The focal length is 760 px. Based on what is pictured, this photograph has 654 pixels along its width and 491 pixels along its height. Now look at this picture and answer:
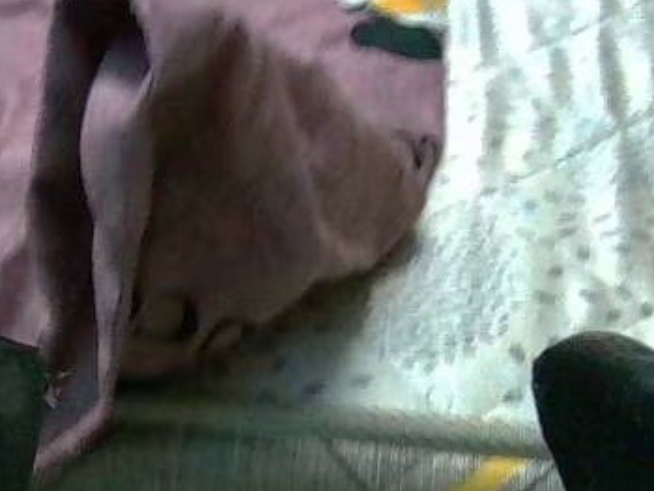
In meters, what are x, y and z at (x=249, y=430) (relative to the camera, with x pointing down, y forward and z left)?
(0.066, 0.266, 0.028)

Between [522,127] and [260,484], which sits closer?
[260,484]

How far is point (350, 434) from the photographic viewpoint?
26.2 cm

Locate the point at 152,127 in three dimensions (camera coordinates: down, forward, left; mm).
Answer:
(-25, 161, 37)

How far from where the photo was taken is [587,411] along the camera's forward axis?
91 millimetres

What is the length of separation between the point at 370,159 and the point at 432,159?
0.339 feet

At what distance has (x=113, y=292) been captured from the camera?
0.591ft

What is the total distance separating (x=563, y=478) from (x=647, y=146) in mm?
338

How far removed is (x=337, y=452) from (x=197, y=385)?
0.059m

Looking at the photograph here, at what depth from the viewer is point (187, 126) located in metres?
0.177

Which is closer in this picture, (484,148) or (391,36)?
(484,148)

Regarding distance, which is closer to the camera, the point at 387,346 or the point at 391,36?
the point at 387,346

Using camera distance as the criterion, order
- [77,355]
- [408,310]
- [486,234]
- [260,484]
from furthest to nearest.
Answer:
[486,234], [408,310], [260,484], [77,355]

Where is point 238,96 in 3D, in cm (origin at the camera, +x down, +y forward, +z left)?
(-3.5, 18.2, 2.1)

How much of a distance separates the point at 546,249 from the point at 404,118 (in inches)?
4.11

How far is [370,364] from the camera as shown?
287mm

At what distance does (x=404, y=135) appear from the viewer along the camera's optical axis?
14.73 inches

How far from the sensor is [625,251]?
33.7cm

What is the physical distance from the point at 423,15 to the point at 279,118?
0.326 meters

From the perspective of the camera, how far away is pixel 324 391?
0.907ft

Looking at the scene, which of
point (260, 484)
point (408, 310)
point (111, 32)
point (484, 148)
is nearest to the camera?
point (111, 32)

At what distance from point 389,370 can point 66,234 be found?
0.140 meters

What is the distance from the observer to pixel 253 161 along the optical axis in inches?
7.88
